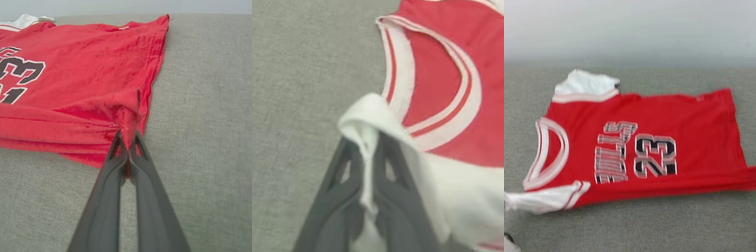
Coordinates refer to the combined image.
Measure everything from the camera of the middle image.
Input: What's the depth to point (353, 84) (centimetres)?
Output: 25.4 cm
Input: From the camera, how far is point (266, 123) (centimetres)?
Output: 21.9 cm
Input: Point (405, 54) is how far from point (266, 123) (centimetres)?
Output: 13.3 cm
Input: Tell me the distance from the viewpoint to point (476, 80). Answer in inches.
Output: 10.8 in
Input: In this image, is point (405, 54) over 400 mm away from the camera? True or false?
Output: False
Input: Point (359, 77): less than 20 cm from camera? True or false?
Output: False
